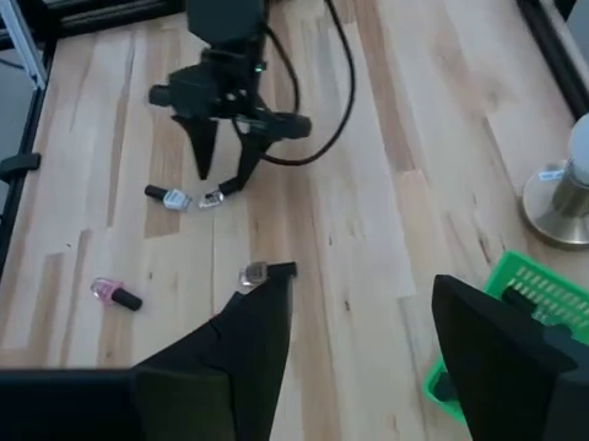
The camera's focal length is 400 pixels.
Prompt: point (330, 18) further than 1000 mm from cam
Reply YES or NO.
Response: NO

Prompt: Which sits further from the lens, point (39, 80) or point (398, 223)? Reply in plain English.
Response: The farther one is point (39, 80).

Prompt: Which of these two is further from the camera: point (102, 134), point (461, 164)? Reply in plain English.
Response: Point (102, 134) is the more distant one.

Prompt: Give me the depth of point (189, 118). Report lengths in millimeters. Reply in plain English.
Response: I'd say 437 mm.

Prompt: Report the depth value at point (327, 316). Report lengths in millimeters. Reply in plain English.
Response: It's 415 mm away.

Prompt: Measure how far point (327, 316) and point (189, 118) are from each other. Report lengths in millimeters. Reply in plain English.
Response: Around 258 mm, point to point.

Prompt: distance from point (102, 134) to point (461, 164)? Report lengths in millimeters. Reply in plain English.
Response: It comes to 492 mm.

